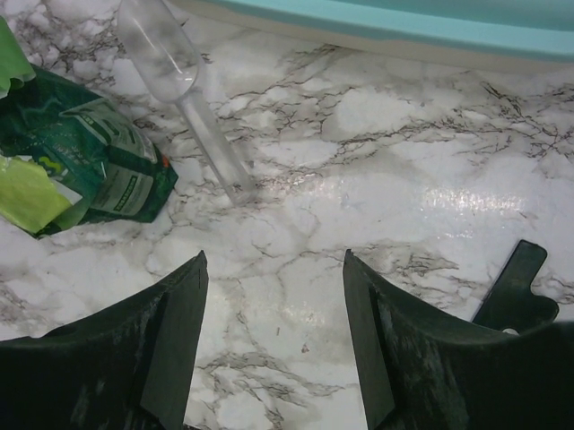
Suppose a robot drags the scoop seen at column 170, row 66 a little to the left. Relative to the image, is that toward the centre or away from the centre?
away from the centre

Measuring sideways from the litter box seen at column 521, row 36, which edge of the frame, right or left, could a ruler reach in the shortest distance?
right

